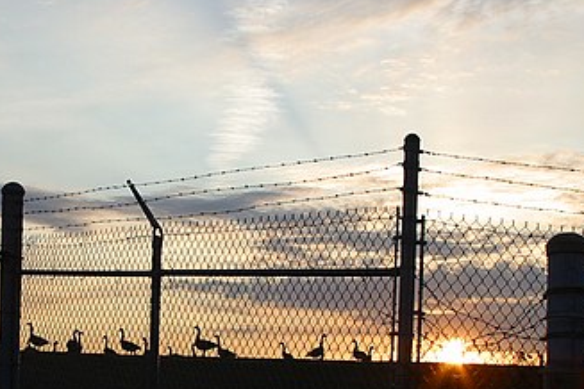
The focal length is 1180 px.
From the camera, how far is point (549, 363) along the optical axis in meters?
4.84

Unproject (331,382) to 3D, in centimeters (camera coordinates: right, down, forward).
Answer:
(36, 171, 1070)

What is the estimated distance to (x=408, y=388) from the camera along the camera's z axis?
607 cm

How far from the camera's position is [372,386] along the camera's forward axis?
801cm

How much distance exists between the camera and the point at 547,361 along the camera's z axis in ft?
16.0

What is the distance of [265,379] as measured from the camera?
48.3 ft

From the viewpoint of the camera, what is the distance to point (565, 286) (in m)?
4.89

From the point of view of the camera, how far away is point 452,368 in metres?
6.65

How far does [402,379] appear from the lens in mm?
6057

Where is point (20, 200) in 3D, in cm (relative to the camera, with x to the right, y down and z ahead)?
(-252, 5, 1082)

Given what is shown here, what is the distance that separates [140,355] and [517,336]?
5449 mm

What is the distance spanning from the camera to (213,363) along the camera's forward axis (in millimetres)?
10738

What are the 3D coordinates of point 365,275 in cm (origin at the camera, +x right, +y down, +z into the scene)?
(40, 45, 655)

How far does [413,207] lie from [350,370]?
2.03m

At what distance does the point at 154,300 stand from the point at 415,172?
2675mm
